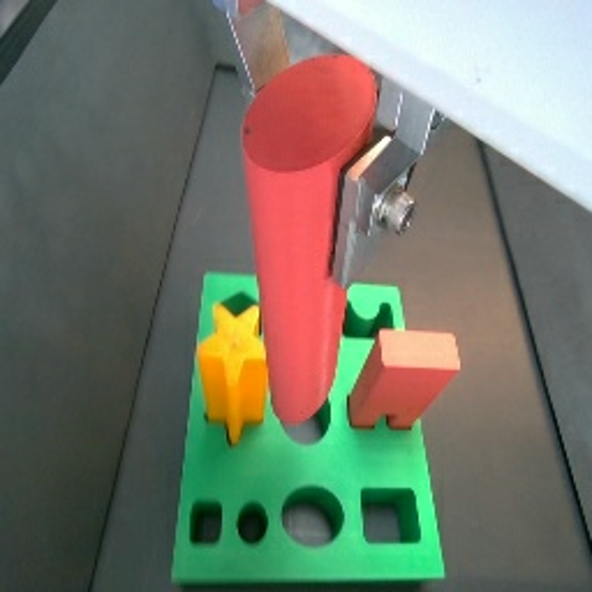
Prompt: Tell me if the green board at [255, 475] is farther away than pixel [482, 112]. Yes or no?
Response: Yes.

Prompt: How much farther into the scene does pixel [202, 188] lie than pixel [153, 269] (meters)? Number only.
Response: 0.089

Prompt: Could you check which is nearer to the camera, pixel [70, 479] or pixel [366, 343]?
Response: pixel [70, 479]

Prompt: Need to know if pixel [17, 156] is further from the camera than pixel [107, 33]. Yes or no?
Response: No.

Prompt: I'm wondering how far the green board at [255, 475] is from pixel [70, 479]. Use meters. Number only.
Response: 0.166

